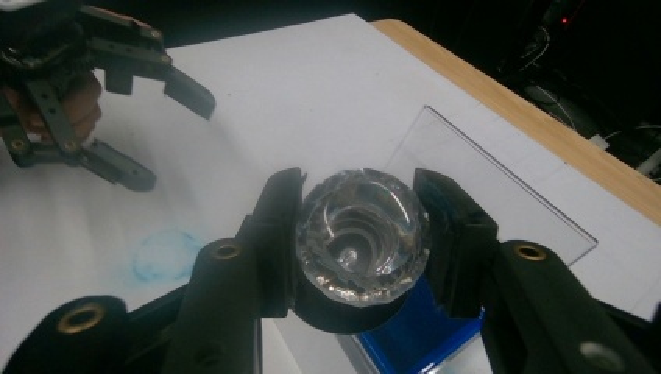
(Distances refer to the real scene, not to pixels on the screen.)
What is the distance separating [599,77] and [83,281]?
6.850ft

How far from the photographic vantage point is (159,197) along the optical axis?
286mm

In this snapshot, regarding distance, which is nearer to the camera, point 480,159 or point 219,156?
point 480,159

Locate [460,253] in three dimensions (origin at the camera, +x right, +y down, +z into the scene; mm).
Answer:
(29, 15, 76)

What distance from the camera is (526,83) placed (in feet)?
6.006

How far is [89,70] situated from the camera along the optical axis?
0.227 m

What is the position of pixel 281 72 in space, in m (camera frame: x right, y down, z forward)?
(-0.061, -0.145, 0.430)

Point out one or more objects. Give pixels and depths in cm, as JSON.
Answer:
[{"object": "crystal-topped stamp", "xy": [362, 237], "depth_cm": 8.9}]

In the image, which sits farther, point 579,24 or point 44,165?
point 579,24

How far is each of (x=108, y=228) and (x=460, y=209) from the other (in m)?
0.274

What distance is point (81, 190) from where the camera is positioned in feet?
0.928

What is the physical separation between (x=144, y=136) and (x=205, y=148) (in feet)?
0.205

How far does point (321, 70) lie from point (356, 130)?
121 millimetres

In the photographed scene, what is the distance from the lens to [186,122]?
35.1cm

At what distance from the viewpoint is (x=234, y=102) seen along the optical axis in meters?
0.381

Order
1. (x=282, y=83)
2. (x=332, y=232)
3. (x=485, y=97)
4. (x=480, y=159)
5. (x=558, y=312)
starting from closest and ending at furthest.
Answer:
(x=558, y=312), (x=332, y=232), (x=480, y=159), (x=282, y=83), (x=485, y=97)

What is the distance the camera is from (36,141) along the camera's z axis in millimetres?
207

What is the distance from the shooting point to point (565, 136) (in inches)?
16.96
